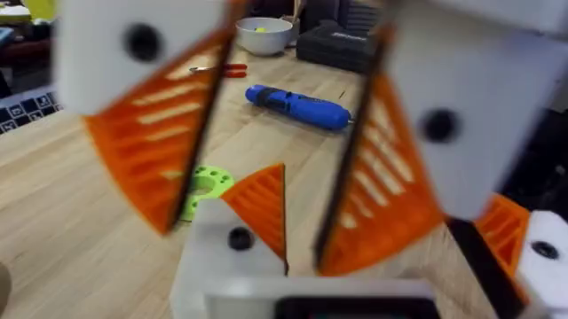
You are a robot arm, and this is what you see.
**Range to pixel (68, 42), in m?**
0.098 metres

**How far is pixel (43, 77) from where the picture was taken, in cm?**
299.6 centimetres

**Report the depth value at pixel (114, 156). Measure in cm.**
12.1 centimetres

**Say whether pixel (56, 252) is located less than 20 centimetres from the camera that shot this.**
Nope

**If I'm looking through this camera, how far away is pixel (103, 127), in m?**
0.114 metres

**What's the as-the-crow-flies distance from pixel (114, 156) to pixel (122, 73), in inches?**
1.3 inches

